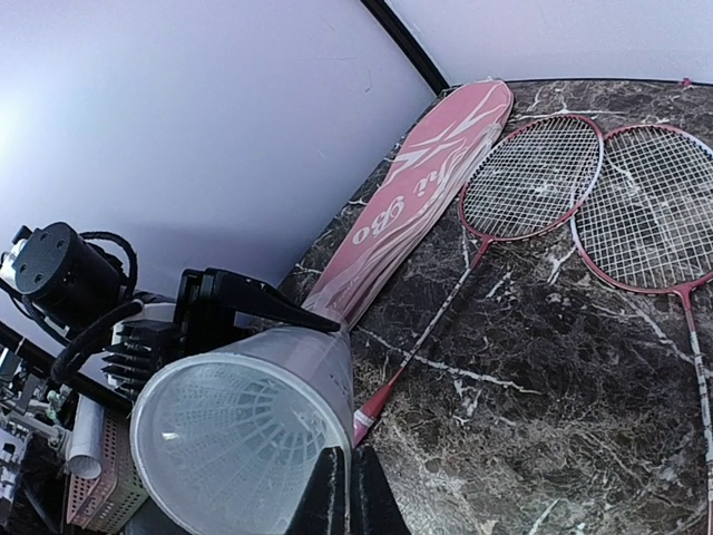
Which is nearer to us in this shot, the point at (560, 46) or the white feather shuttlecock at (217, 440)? the white feather shuttlecock at (217, 440)
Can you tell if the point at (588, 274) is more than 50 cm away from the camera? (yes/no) no
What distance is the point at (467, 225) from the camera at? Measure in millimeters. 479 mm
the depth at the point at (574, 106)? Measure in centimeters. 46.5 cm
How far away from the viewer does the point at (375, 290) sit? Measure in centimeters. 53.0 cm
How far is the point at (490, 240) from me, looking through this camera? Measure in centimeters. 43.0 cm
